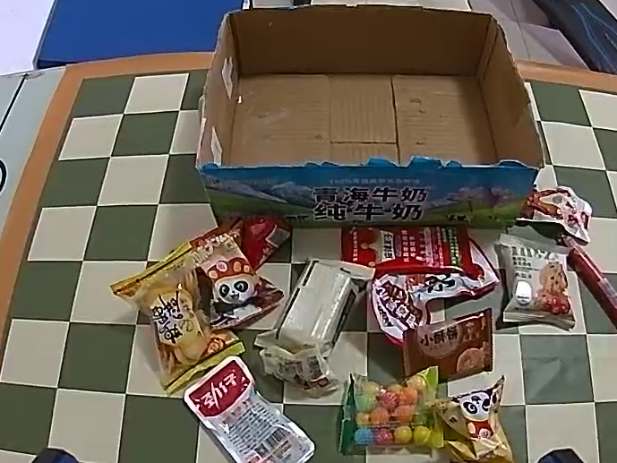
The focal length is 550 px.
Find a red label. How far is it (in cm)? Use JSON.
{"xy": [221, 390], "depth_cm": 52.6}
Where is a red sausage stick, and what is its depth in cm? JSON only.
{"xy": [610, 297], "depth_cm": 54.5}
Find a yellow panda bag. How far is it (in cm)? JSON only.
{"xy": [474, 421], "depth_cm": 46.3}
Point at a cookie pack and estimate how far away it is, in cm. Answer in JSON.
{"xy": [537, 278], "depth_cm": 54.9}
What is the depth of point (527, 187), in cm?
52.2
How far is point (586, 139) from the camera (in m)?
0.652
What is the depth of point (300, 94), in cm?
68.5
